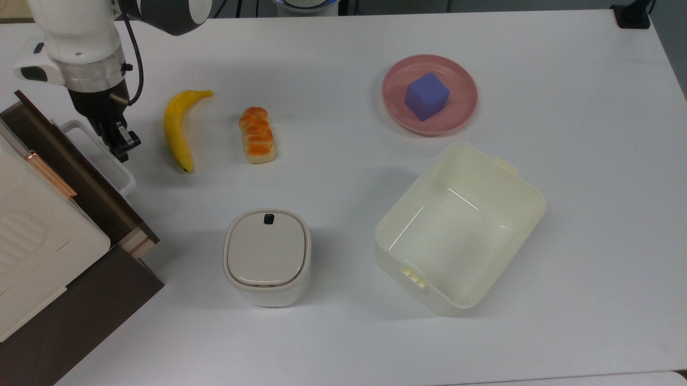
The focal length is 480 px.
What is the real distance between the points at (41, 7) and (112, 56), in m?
0.09
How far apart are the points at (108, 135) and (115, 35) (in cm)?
17.0
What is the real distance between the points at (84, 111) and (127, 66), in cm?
8.9
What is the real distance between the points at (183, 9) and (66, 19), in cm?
12.8
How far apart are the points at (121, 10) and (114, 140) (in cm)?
20.6
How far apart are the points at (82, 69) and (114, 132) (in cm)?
12.5
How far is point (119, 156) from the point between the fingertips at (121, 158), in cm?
2.7
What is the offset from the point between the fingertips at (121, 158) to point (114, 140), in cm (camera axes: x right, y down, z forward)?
1.6, -2.4, -5.7
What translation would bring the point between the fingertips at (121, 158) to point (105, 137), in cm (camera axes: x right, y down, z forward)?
0.9, -2.7, -7.0
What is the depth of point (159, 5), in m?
0.57
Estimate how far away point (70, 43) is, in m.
0.56
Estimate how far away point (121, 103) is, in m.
0.67
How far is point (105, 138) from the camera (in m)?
0.72
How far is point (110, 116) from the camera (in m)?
0.67
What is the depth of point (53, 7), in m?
0.52
